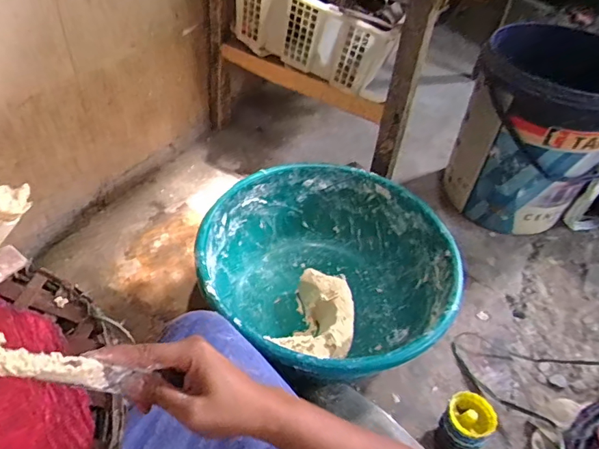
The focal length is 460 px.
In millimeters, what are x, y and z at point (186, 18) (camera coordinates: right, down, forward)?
(-253, -458, 981)

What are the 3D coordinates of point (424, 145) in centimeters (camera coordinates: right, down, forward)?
(35.7, -23.0, 135.1)

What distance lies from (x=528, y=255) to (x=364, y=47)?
1.954 feet

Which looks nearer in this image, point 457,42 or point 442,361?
point 442,361

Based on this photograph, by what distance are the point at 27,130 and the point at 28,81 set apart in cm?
8.9

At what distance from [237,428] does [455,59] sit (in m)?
1.643

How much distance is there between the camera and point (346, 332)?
79.1 cm

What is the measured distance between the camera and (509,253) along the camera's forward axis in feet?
3.510

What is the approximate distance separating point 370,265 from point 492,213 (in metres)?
0.329

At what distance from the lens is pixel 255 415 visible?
1.225 ft

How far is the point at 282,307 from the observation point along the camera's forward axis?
2.923ft

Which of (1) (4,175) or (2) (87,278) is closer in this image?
(1) (4,175)

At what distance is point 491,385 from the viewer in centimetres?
82.5

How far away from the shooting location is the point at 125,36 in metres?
0.869

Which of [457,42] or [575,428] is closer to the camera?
[575,428]

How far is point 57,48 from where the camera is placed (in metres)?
0.755

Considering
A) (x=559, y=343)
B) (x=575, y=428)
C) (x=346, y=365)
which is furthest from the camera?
(x=559, y=343)

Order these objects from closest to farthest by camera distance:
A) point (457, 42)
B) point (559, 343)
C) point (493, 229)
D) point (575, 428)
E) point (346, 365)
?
point (346, 365)
point (575, 428)
point (559, 343)
point (493, 229)
point (457, 42)

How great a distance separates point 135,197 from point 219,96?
0.351 metres

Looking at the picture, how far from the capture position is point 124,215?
102.5 cm

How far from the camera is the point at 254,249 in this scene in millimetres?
954

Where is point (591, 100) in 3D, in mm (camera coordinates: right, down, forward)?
(504, -217, 831)

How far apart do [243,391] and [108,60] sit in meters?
0.742
